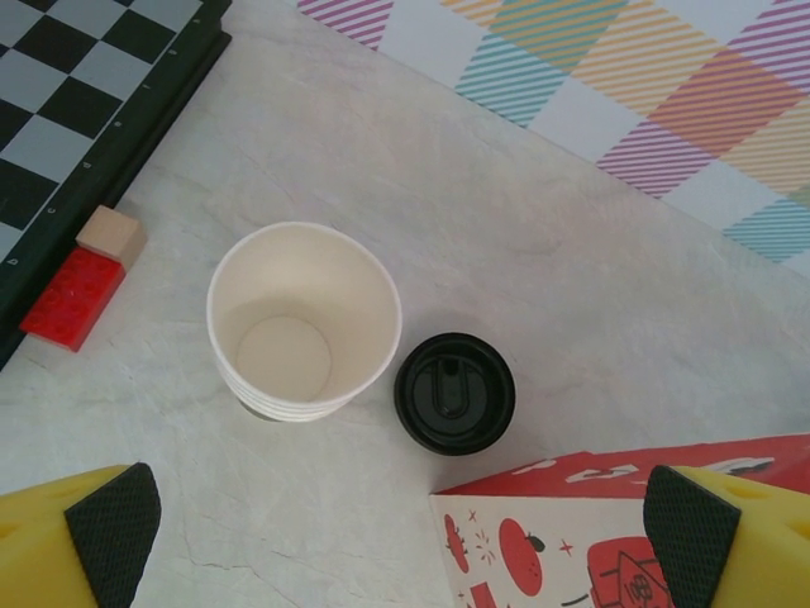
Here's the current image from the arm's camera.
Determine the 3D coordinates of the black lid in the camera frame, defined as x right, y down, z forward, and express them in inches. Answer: 1.7, 2.5, 15.1
